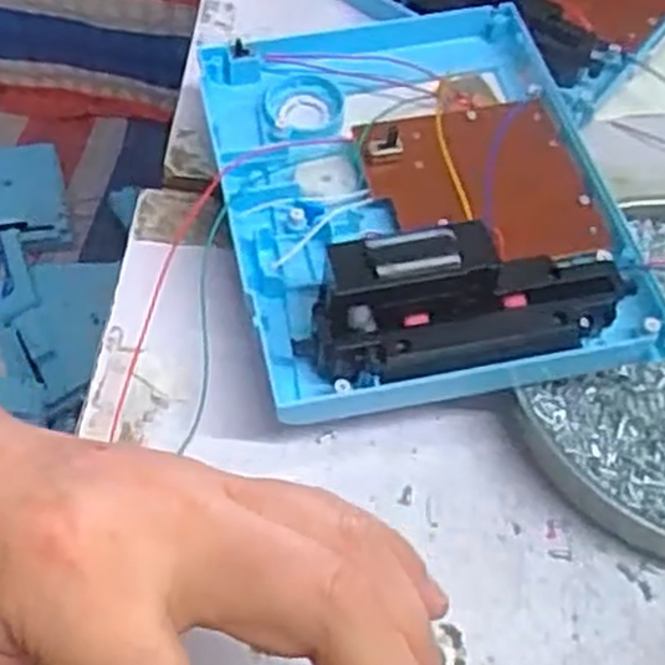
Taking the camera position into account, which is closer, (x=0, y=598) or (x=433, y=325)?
(x=0, y=598)

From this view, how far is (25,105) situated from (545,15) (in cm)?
105.6

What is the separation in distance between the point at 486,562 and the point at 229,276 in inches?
5.37

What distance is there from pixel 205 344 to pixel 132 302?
3.3cm

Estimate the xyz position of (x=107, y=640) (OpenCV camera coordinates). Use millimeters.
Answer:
(-41, 56, 171)

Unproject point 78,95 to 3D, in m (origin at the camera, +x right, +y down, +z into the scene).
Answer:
(-0.355, -0.333, 1.278)

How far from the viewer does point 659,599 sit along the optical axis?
1.011ft

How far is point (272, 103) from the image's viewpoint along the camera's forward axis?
0.376 metres

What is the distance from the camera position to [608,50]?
1.350ft

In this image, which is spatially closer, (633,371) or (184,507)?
(184,507)

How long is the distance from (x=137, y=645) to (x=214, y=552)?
24 millimetres

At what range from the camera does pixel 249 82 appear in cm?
37.7

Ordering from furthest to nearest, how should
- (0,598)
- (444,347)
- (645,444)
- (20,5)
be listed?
1. (20,5)
2. (645,444)
3. (444,347)
4. (0,598)

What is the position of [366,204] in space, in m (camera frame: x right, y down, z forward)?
(0.012, -0.046, 0.339)

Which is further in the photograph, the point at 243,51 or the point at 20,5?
the point at 20,5

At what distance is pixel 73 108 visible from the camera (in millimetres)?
1291

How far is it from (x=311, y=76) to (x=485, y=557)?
0.196 m

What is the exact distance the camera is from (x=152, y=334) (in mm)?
338

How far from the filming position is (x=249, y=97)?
1.229 feet

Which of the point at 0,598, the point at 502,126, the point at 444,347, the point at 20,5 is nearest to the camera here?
the point at 0,598

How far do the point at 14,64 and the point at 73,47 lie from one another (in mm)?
106

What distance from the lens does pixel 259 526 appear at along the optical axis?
0.189m

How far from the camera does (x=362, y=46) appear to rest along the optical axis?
1.255 ft
